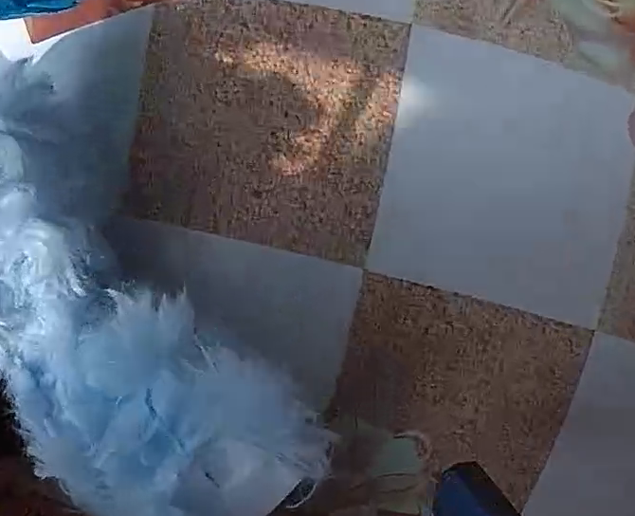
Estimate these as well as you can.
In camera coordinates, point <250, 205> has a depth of 5.7 inches.
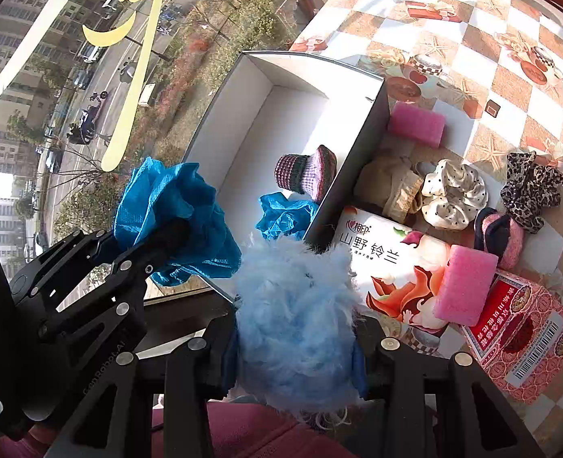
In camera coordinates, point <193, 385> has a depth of 2.3 inches.
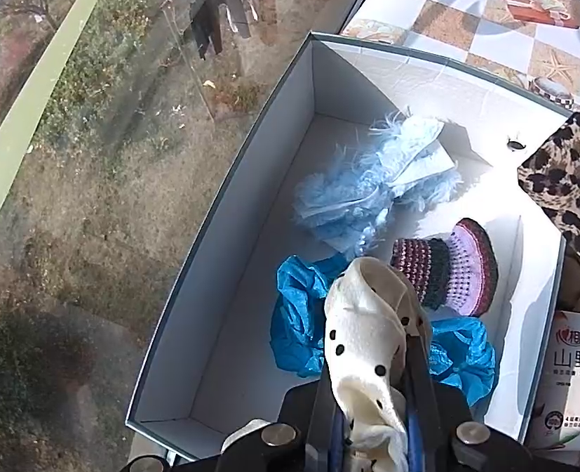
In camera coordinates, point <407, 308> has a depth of 4.1 inches.
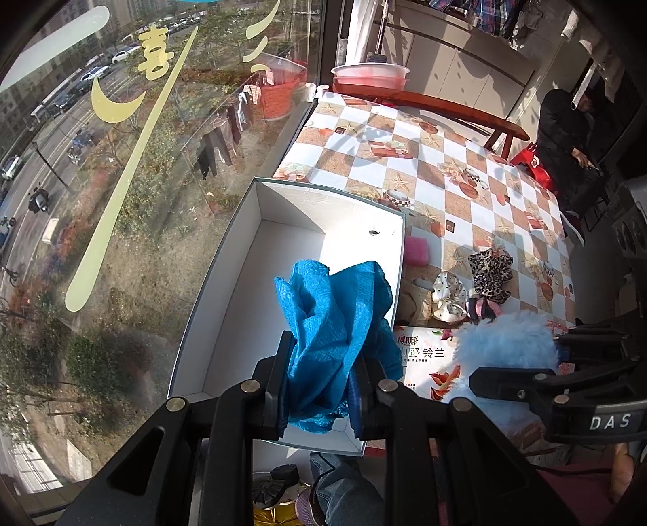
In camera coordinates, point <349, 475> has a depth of 16.9 inches.
